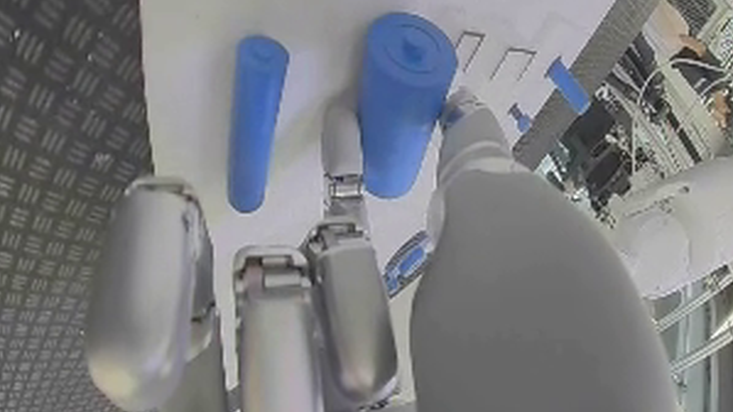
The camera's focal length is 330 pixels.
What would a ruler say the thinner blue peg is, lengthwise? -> roughly 4.8 cm
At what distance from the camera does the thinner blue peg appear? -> roughly 8.4 cm
